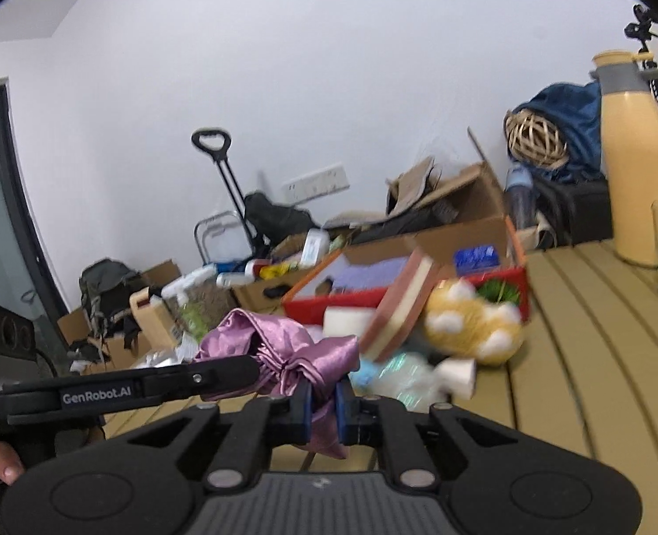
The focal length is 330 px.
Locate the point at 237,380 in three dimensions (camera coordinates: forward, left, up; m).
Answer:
(0.202, 0.061, -0.074)

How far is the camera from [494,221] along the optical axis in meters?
0.496

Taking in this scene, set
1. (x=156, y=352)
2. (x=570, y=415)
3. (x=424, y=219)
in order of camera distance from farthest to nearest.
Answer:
(x=156, y=352), (x=424, y=219), (x=570, y=415)

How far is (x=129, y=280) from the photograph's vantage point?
1433 millimetres

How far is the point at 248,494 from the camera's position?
0.045 metres

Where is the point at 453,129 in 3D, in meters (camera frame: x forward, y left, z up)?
(0.956, -0.405, 0.462)

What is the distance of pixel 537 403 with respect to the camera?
0.704 ft

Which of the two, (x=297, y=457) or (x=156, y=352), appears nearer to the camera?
(x=297, y=457)

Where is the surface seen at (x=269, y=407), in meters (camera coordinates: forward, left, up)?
(0.096, 0.019, -0.044)

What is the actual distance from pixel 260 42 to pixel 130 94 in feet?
2.541

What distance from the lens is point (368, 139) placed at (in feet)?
3.488

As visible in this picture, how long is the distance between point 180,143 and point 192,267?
602 mm

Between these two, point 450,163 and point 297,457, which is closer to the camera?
point 297,457

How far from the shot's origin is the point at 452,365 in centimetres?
27.2

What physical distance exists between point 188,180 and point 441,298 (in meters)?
1.367

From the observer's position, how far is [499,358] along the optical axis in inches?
10.23

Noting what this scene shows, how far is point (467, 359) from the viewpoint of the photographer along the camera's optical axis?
27.5 centimetres

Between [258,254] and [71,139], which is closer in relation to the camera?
[258,254]

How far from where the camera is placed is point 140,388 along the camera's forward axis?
184mm

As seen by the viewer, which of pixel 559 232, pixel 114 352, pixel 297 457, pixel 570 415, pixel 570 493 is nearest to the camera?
pixel 570 493

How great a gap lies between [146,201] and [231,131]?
62.3cm

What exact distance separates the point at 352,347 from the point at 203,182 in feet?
4.482

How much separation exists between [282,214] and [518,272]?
82.7 centimetres
